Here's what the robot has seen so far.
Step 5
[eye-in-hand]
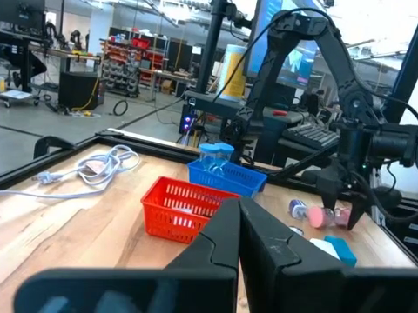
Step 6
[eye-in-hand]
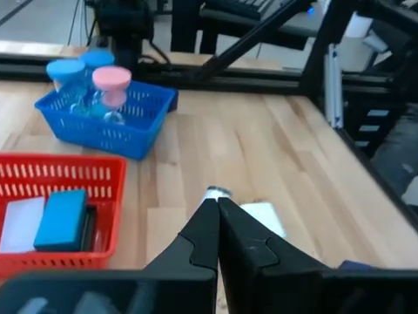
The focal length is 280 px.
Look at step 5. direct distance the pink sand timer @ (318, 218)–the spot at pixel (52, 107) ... 4.223 meters
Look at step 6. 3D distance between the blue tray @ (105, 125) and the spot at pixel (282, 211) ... 0.233 meters
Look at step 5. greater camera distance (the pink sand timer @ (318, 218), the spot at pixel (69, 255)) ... the pink sand timer @ (318, 218)
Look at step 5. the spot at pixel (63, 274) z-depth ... 0.034 meters
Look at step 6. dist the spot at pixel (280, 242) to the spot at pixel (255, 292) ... 0.014 meters
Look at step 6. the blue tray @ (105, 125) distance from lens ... 0.328 meters
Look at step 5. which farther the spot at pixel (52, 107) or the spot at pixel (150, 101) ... the spot at pixel (150, 101)
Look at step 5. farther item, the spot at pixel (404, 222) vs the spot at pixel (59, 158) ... the spot at pixel (404, 222)
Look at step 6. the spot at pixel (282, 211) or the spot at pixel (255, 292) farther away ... the spot at pixel (282, 211)
